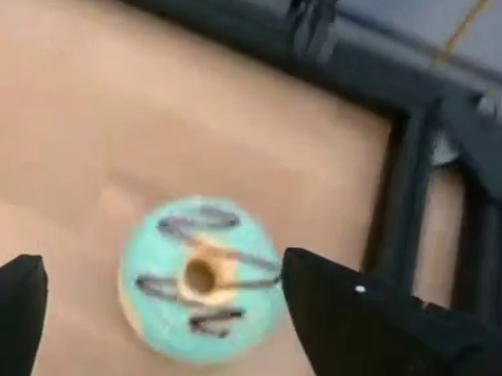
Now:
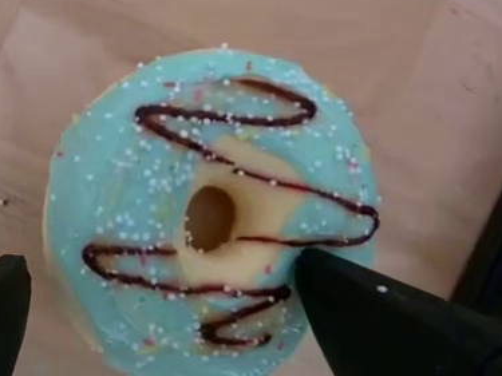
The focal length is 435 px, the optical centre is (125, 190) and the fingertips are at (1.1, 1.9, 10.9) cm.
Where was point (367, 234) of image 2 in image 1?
[277, 277]
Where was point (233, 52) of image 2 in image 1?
[201, 198]
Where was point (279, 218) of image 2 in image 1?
[232, 273]
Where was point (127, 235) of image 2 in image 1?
[154, 275]
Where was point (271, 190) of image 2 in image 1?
[225, 259]
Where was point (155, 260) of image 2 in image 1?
[166, 285]
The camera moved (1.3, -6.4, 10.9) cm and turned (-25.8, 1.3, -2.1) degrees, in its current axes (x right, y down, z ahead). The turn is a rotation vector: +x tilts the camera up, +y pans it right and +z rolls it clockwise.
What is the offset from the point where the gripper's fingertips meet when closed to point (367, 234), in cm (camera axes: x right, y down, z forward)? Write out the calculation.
In image 1: (277, 277)
Lens distortion: small
Without the rotation = (277, 277) rotated by (25.8, -1.3, 2.1) degrees = (268, 83)
Parallax in y = 83 − 234 = -151 px
Pixels from centre = 83 − 190 = -107 px
Depth = (focal length × move down − pixels from centre × move ahead) ÷ parallax = (435 × (-6.4) − (-107) × 10.9) ÷ (-151) = (-2784 − (-1166.3)) ÷ (-151) = -1617.7 ÷ (-151) = 10.7 cm
Right of the camera = (x − centre x) × depth ÷ focal length = (367 − 125) × 10.7 ÷ 435 = 6.0 cm
Down from the camera = (y − centre y) × depth ÷ focal length = (234 − 190) × 10.7 ÷ 435 = 1.1 cm
From the fingertips = (right, down, depth) − fingertips = (6.0, 1.1, 10.7) − (1.1, 1.9, 10.9) = (4.9, -0.8, -0.2) cm
Between the fingers? maybe
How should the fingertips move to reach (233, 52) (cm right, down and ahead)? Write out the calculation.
In image 1: (201, 198)
Lens distortion: small
Without the rotation = (201, 198) rotated by (25.8, -1.3, 2.1) degrees = (201, -7)
Parallax in y = -7 − 52 = -59 px
Pixels from centre = -7 − 190 = -197 px
Depth = (focal length × move down − pixels from centre × move ahead) ÷ parallax = (435 × (-6.4) − (-197) × 10.9) ÷ (-59) = (-2784 − (-2147.3)) ÷ (-59) = -636.7 ÷ (-59) = 10.8 cm
Right of the camera = (x − centre x) × depth ÷ focal length = (233 − 125) × 10.8 ÷ 435 = 2.7 cm
Down from the camera = (y − centre y) × depth ÷ focal length = (52 − 190) × 10.8 ÷ 435 = -3.4 cm
From the fingertips = (right, down, depth) − fingertips = (2.7, -3.4, 10.8) − (1.1, 1.9, 10.9) = (1.6, -5.3, -0.1) cm
Between the fingers? no
